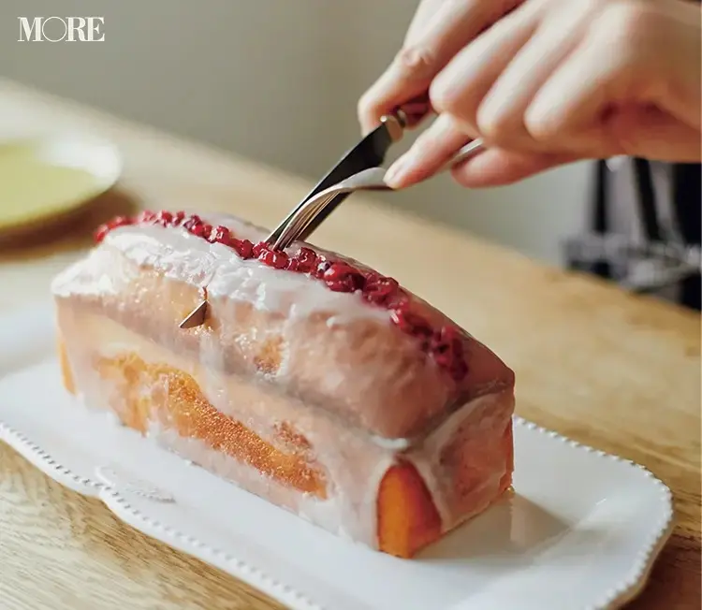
Could a parallel gripper set to 4 centimetres close around the loaf cake located at (x=287, y=376)?
Answer:
Nope
Along the viewing direction, how far away is the loaf cake located at (x=287, y=376), in cm? No need to be exact.
Answer:
Roughly 51 centimetres
